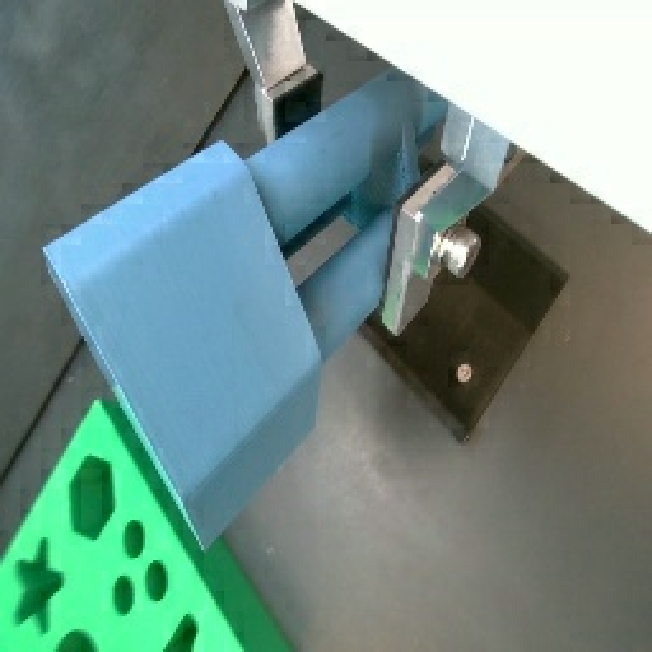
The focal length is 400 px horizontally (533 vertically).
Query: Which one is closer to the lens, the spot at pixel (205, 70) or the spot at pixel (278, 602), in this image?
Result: Closer: the spot at pixel (278, 602)
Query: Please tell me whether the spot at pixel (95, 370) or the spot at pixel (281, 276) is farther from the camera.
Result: The spot at pixel (95, 370) lies farther out.
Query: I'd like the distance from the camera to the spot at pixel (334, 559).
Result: The camera is 306 mm from the spot at pixel (334, 559).
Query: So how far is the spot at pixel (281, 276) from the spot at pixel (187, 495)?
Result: Best guess: 45 mm.
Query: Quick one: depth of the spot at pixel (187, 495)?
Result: Approximately 87 mm.
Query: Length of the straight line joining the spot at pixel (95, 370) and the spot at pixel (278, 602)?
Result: It's about 259 mm.
